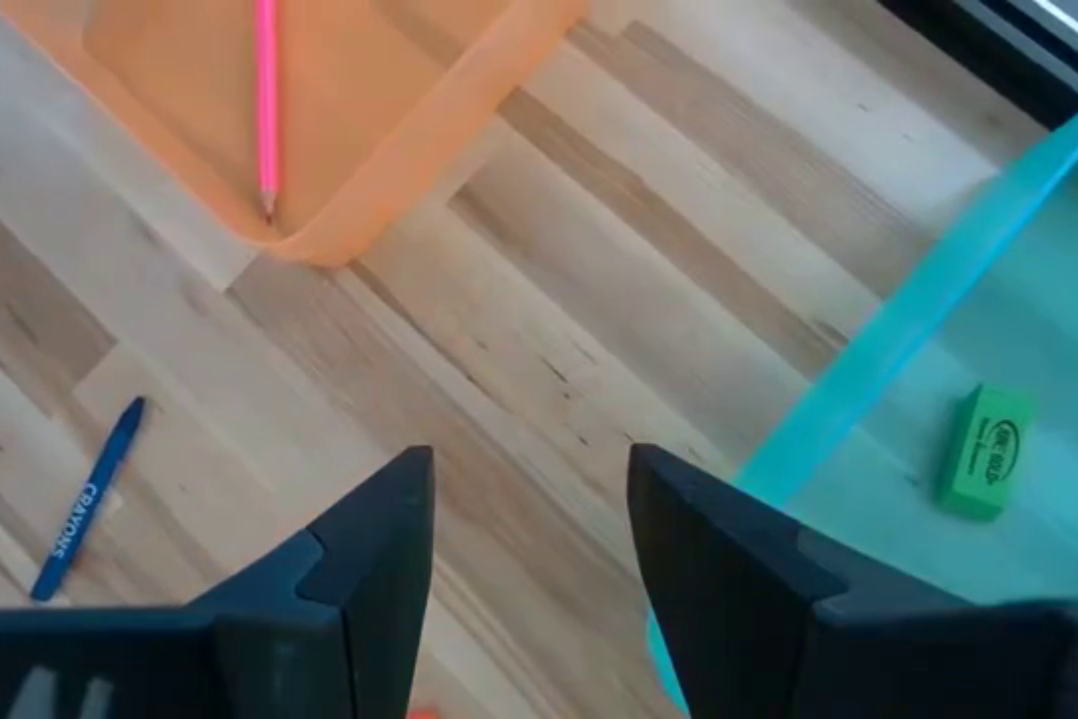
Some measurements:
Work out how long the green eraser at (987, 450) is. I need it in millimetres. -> ~50 millimeters
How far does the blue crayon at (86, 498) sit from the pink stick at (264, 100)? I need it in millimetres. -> ~179 millimeters
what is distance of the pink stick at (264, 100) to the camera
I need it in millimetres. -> ~270 millimeters
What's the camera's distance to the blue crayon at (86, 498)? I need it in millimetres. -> ~261 millimeters
